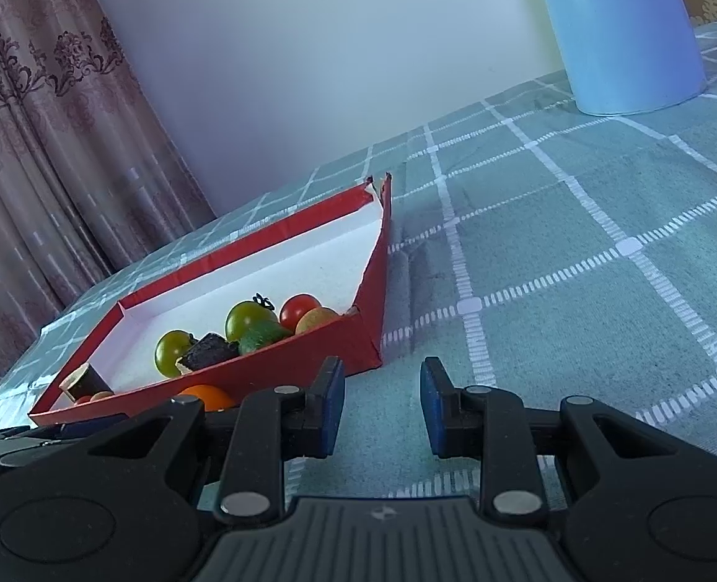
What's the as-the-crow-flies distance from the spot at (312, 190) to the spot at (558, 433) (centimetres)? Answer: 55.9 centimetres
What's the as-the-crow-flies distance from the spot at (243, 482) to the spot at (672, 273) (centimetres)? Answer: 20.1 centimetres
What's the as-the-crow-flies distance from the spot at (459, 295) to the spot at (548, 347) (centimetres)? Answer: 7.3 centimetres
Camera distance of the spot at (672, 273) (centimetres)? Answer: 17.9 centimetres
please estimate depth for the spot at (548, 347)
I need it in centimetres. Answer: 18.7 centimetres
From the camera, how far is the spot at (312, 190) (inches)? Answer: 24.0 inches
